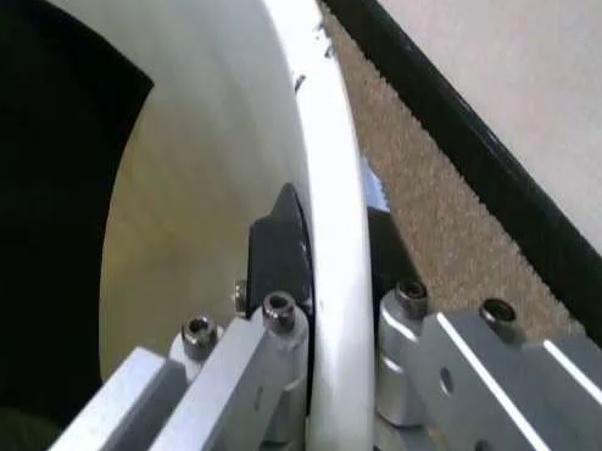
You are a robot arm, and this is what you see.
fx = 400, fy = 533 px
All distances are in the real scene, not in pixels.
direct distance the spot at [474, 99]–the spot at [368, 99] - 4.2 in
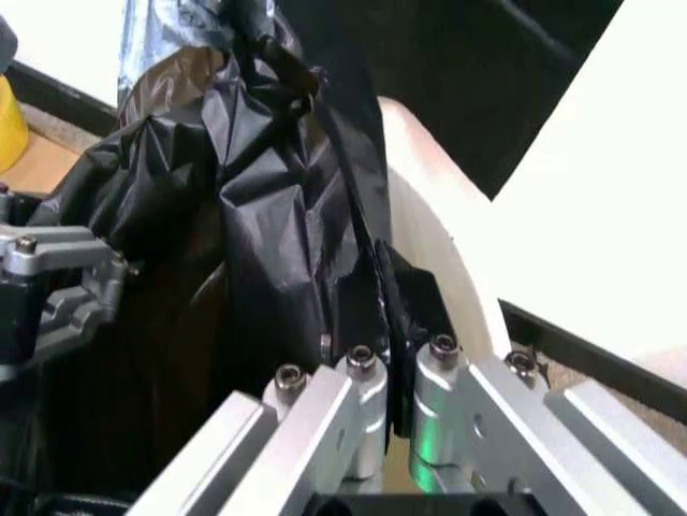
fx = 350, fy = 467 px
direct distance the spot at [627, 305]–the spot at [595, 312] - 1.4 in
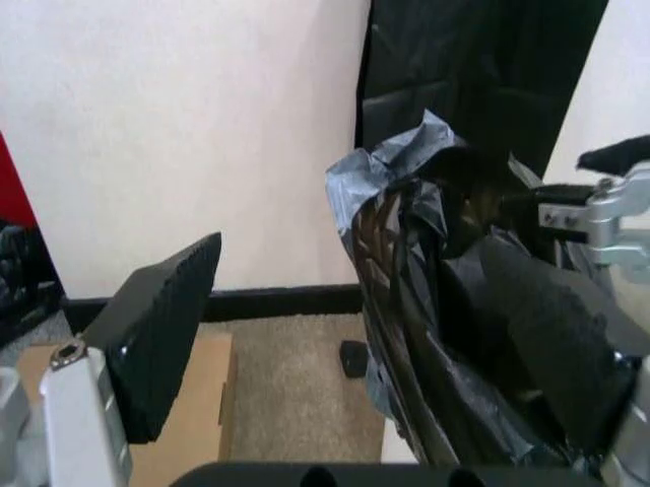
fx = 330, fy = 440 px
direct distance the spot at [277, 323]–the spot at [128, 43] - 15.6 in
